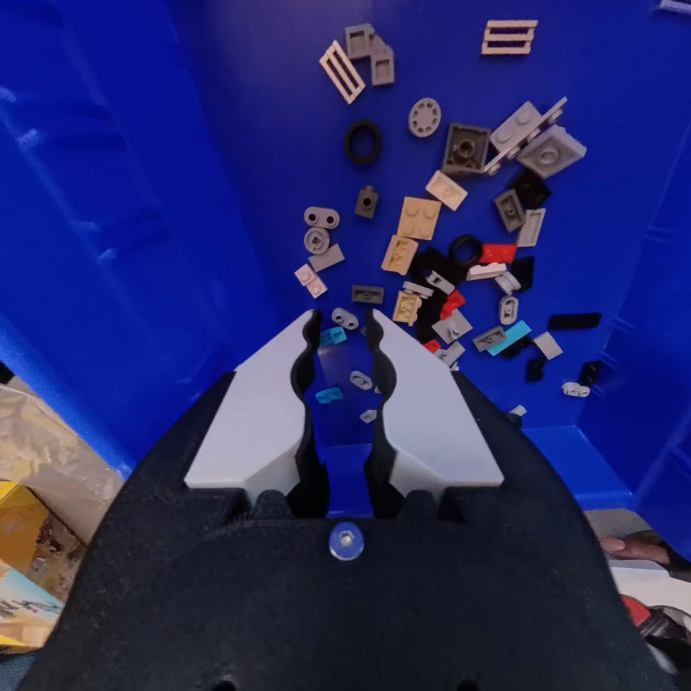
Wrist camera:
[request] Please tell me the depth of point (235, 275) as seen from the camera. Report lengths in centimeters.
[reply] 12.6 centimeters.
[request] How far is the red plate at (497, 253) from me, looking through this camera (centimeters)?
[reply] 13.5 centimeters.
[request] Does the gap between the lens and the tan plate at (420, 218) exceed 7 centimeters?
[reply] Yes.
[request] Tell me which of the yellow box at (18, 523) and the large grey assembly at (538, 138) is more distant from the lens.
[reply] The yellow box.
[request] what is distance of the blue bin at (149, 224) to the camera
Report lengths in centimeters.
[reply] 8.3 centimeters.
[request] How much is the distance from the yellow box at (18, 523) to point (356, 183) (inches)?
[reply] 15.8 inches.
